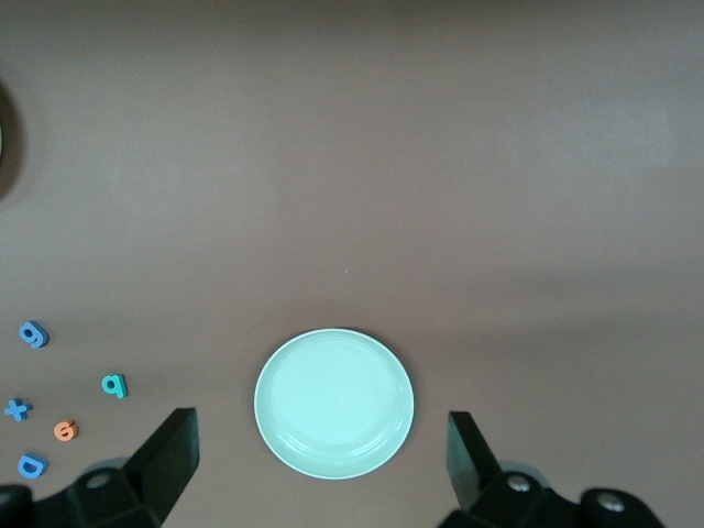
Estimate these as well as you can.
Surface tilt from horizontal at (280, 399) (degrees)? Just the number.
9
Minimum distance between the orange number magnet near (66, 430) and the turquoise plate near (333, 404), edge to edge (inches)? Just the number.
9.7
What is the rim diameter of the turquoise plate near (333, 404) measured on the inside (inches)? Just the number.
7.4
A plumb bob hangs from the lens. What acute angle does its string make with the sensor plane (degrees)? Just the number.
83
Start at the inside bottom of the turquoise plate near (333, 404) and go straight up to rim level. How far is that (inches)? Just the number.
0.7
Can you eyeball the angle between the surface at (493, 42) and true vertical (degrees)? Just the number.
90
